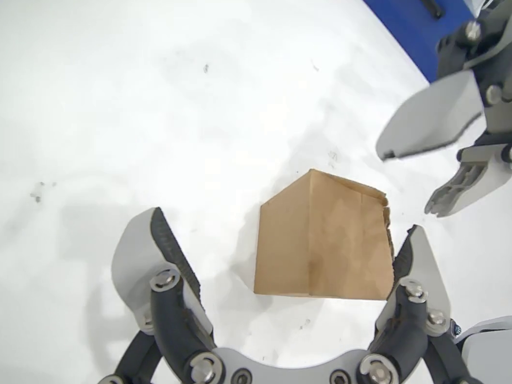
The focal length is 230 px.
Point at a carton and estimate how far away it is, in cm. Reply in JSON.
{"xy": [323, 244], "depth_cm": 14.3}
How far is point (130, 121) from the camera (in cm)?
17.7
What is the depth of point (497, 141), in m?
0.13
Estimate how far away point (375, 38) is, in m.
0.44
